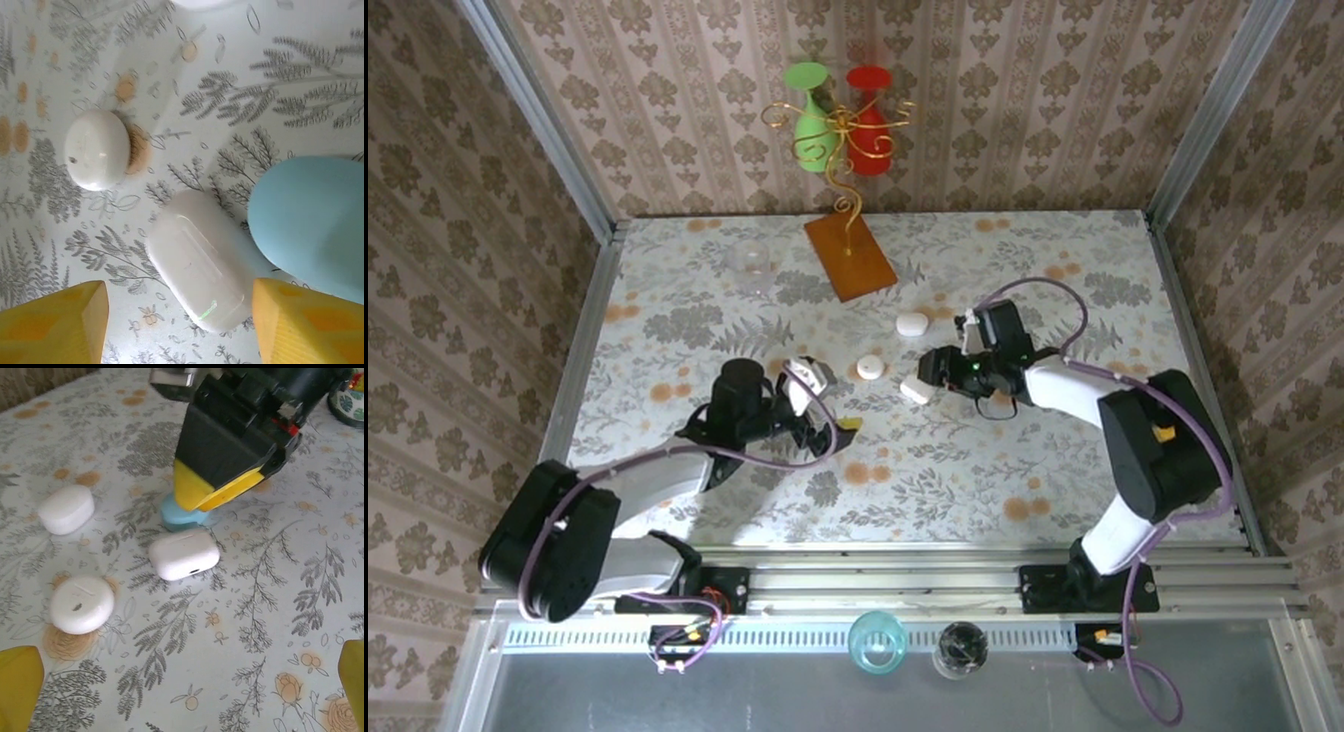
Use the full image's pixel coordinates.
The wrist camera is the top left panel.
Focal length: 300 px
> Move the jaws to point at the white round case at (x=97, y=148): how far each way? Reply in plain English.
The move is 4 centimetres to the left and 2 centimetres up.
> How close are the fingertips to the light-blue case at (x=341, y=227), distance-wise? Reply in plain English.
The fingertips are 5 centimetres from the light-blue case at (x=341, y=227).
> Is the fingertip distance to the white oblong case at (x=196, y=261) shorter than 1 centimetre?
no
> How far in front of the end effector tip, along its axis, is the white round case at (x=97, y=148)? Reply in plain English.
About 9 centimetres, forward only.
